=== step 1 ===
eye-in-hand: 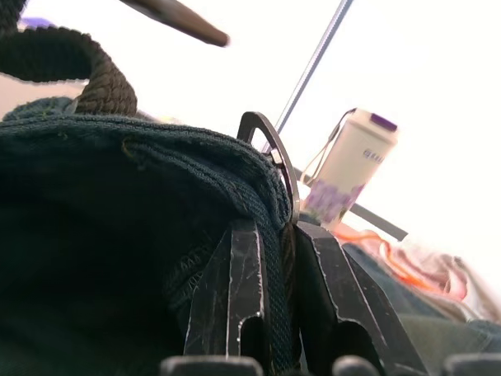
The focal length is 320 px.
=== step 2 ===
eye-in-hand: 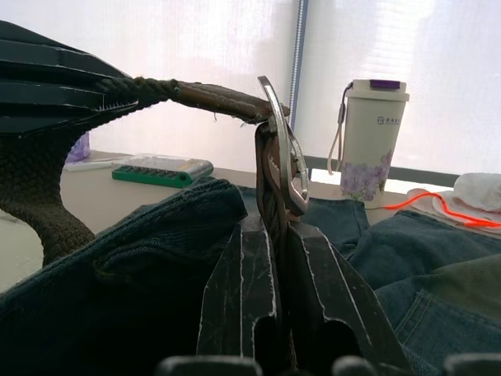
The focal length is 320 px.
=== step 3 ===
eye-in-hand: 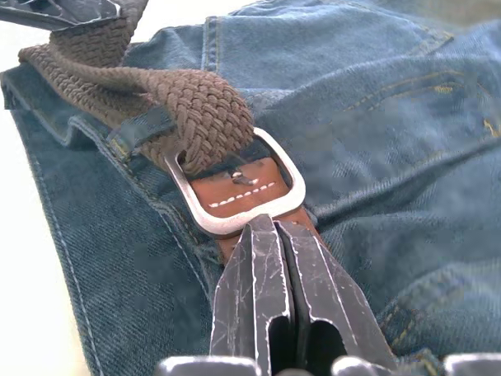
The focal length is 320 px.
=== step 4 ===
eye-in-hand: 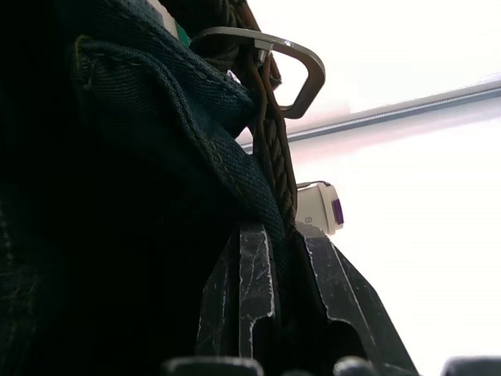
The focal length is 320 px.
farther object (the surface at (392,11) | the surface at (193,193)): The surface at (392,11)
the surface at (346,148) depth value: 827 millimeters
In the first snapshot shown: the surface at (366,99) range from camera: 772 millimeters
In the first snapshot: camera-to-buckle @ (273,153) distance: 102 millimeters
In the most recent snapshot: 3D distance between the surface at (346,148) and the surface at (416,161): 168 millimeters
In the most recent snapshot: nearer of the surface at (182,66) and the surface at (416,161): The surface at (182,66)
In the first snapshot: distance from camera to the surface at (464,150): 717 millimeters
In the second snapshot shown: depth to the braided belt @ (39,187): 137 millimeters
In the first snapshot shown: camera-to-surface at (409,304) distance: 357 millimeters
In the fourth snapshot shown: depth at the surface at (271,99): 98 millimeters
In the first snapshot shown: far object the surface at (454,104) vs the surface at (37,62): The surface at (454,104)
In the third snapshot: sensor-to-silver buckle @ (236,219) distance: 104 millimeters
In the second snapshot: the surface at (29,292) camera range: 82 millimeters
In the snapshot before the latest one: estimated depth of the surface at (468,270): 107 millimeters
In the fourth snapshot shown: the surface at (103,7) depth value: 80 millimeters
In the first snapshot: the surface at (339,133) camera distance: 489 millimeters
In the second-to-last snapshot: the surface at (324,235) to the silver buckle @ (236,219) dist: 34 millimeters
